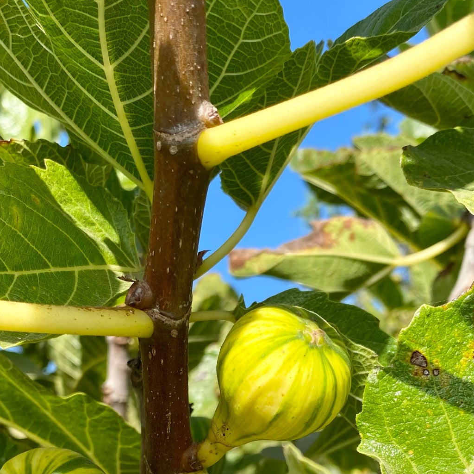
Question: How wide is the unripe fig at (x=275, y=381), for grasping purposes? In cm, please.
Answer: 3.9 cm.

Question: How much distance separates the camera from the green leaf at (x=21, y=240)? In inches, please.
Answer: 14.8 in.

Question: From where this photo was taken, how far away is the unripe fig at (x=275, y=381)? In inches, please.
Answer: 13.4 in.

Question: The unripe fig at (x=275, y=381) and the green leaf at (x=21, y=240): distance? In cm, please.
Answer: 9.4 cm.

